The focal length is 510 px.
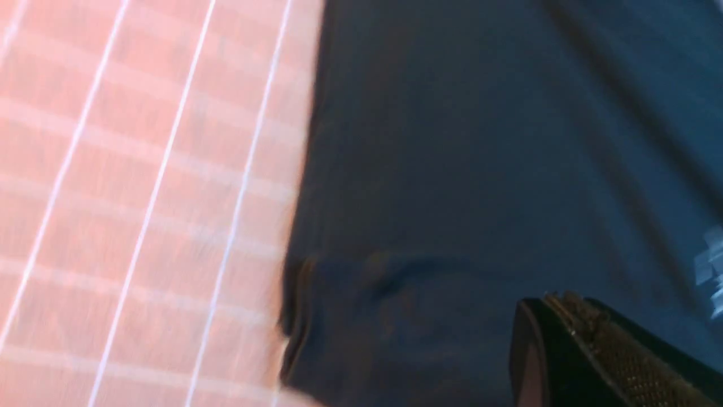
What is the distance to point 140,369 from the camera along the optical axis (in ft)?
0.92

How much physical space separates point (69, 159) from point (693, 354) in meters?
0.53

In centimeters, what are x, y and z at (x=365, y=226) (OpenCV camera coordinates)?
(0.1, 1.2, 35.7)

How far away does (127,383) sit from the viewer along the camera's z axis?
27.5 cm

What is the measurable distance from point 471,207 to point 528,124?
11.0cm

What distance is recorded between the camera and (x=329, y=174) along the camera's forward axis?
0.36m

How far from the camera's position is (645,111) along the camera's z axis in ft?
1.78

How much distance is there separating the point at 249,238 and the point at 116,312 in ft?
0.28

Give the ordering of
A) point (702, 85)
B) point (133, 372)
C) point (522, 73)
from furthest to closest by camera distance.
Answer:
point (702, 85)
point (522, 73)
point (133, 372)

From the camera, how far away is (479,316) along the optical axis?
1.250ft

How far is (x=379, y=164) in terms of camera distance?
377 millimetres

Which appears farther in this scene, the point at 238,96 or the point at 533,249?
the point at 533,249

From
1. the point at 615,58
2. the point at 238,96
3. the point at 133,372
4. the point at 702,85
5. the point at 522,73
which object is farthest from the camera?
the point at 702,85

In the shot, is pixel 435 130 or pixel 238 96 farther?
pixel 435 130

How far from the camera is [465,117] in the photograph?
0.42m

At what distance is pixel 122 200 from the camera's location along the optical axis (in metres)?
0.30

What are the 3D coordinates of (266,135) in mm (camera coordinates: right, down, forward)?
(-66, -51, 350)

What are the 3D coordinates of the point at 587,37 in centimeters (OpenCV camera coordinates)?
(23.0, -17.7, 52.6)

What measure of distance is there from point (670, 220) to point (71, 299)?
1.725ft

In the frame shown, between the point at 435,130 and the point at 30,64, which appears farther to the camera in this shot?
the point at 435,130

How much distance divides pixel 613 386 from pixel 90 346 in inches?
10.48

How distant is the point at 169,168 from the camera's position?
31.6 centimetres

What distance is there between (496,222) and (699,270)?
26.0 cm
